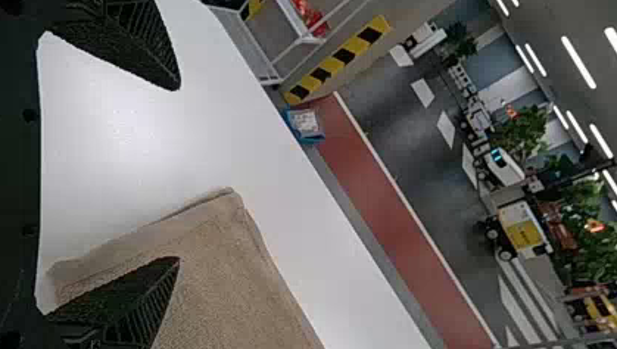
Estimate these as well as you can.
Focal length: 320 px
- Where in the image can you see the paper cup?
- Paper cup not found.
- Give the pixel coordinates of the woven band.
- Woven band not found.
- So how far is point <414, 301> from the towel seen at <223, 290>? No need to be exact. Don't use digits.
- Two hundred thirty-one centimetres.
- Distance of point <246, 86> from the lens? No need to be exact. Don't use digits.
- Forty-two centimetres.
- Determine the distance from point <504, 284> to point <377, 100>. No need to be exact. Don't use digits.
- Two hundred ninety-nine centimetres.
